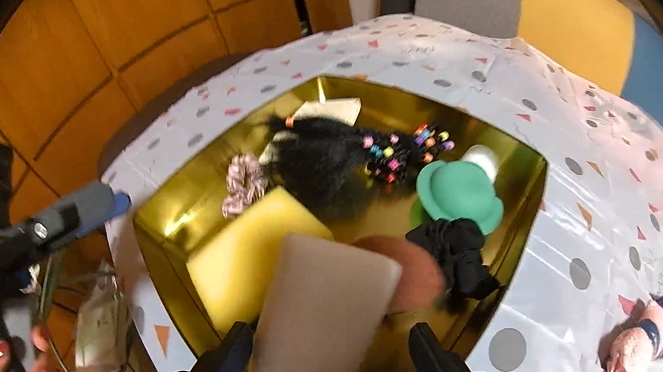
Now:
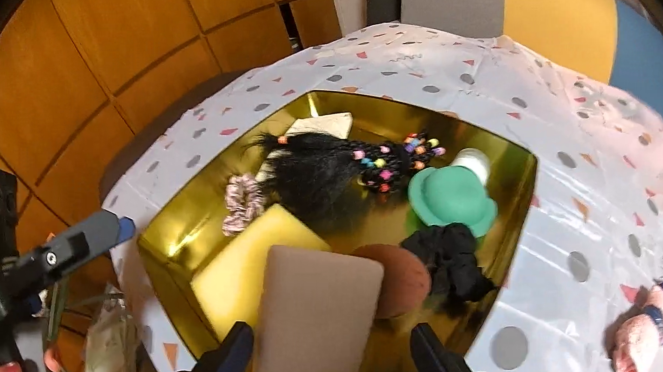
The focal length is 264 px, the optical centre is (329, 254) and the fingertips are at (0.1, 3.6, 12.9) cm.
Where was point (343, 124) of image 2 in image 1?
[352, 111]
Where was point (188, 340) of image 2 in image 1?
[182, 325]
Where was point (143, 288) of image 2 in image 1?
[137, 266]
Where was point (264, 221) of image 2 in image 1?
[266, 204]
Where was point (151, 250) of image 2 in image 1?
[147, 229]
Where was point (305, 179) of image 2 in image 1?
[312, 164]
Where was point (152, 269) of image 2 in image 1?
[148, 248]
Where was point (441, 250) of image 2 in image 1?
[448, 245]
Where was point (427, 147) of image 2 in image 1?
[437, 141]
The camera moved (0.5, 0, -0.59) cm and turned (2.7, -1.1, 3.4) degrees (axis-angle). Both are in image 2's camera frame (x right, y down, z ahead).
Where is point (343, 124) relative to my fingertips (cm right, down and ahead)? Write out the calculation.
Same point in image 1: (352, 111)
Lens distortion: too large to triangulate
Estimated depth ≈ 25.5 cm
Right of the camera ≈ 1.4 cm
Down from the camera ≈ -13.8 cm
Offset = (right, down, depth) - fingertips = (1.4, -13.8, 25.5) - (0.1, 3.6, 12.9) = (1.3, -17.4, 12.6) cm
Is that point where the fingertips would close? no
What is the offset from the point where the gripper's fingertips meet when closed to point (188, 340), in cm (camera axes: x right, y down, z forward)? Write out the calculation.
Same point in image 1: (182, 325)
Lens distortion: too large to triangulate
Estimated depth ≈ 14.8 cm
Right of the camera ≈ -9.3 cm
Down from the camera ≈ 5.6 cm
Offset = (right, down, depth) - fingertips = (-9.3, 5.6, 14.8) - (0.1, 3.6, 12.9) = (-9.4, 2.0, 1.9) cm
Is that point where the fingertips would close? no
